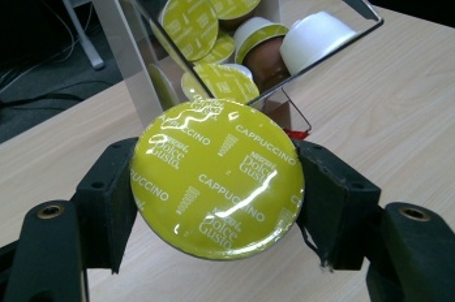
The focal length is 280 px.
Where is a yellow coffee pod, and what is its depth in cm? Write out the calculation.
Pixel: (218, 175)
Endpoints: (131, 179), (303, 179)
Apparent size = 303 - 131 = 172 px
Actual size: about 5.2 cm
Depth = focal length * actual size / apparent size = 280 * 5.2 / 172 = 8.5 cm
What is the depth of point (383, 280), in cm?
6.4
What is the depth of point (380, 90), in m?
0.406
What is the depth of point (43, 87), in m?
1.745
